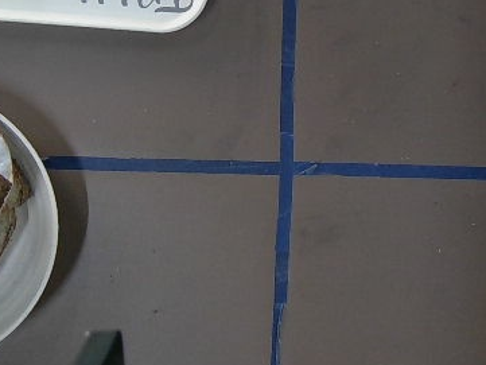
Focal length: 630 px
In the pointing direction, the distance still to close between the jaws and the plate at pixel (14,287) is 28.7 cm.
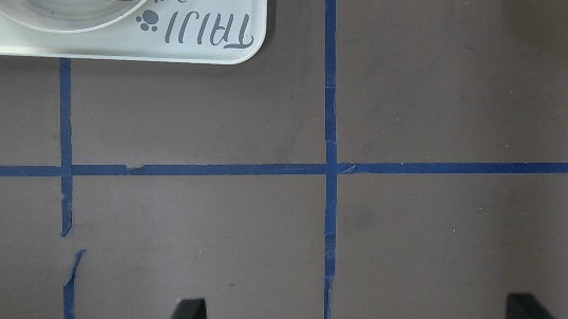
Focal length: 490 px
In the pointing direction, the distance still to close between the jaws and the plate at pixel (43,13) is 30.3 cm.
